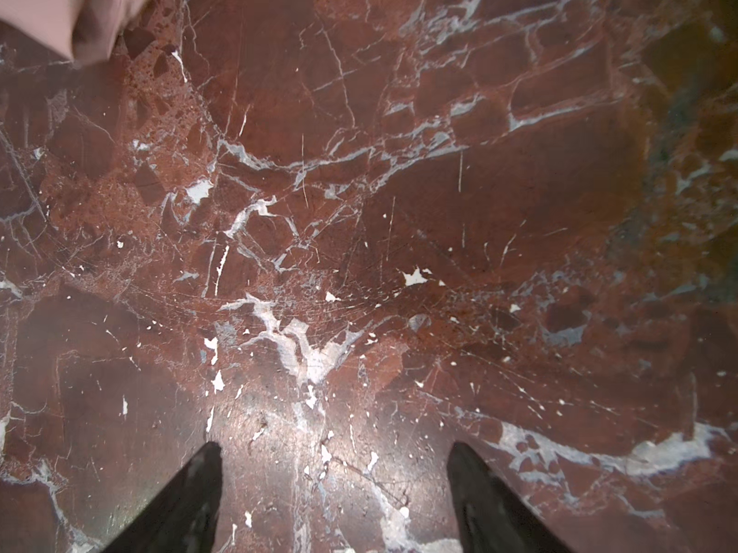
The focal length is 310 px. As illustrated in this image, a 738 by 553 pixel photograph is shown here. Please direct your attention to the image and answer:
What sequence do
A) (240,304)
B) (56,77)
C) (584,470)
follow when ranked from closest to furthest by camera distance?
(584,470)
(240,304)
(56,77)

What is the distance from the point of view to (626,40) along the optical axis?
6.61 inches

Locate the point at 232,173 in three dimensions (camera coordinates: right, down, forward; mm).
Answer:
(-94, -65, 202)

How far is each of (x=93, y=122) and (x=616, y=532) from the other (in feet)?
1.347

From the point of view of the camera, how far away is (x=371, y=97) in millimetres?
188

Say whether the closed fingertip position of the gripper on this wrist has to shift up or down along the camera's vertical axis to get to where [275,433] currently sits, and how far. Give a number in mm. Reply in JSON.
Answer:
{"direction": "down", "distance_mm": 41}

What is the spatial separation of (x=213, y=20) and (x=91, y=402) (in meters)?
0.281

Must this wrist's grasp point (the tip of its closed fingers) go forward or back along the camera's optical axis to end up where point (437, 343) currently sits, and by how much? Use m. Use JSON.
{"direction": "forward", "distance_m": 0.082}

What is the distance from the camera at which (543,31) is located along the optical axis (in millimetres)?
174

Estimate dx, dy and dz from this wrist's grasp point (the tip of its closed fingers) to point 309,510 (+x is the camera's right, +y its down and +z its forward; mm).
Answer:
(-23, 80, 89)

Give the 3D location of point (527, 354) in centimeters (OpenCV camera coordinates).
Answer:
(7.9, 3.7, 16.8)

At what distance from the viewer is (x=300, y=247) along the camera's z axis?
191mm

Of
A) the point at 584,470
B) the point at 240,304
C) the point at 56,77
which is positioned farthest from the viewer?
the point at 56,77

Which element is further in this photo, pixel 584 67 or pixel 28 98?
pixel 28 98

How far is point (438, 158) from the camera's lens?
0.590 feet

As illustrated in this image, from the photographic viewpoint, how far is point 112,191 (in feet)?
0.718

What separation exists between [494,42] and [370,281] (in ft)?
0.454

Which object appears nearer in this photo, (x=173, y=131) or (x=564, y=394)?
(x=564, y=394)

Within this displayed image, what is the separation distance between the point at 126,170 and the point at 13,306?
0.158 metres

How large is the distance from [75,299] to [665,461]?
1.233ft

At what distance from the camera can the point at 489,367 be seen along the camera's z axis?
0.559 feet

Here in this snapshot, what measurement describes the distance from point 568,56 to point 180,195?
0.243 meters

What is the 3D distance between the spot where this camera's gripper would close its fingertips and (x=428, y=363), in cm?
9.4

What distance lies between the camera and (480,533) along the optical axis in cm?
8.1

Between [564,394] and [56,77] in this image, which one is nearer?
[564,394]

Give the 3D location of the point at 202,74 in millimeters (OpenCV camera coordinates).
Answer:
(-120, -135, 210)

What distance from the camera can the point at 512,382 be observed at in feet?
0.553
